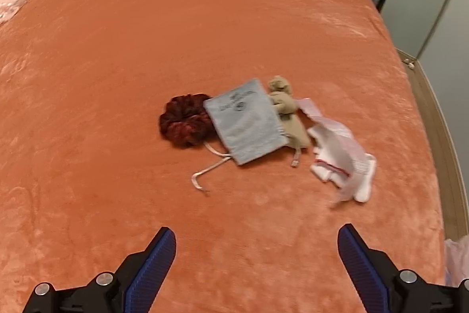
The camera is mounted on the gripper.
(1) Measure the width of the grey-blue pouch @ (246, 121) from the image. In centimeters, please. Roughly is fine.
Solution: 8 centimeters.
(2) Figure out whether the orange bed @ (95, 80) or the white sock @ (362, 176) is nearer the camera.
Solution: The white sock.
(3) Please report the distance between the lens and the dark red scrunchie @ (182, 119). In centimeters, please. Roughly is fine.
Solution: 30 centimeters.
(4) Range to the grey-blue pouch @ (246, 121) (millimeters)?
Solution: 300 millimeters.
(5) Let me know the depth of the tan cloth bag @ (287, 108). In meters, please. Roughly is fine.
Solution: 0.32 meters.
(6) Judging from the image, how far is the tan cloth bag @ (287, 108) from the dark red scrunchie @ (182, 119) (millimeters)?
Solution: 139 millimeters.
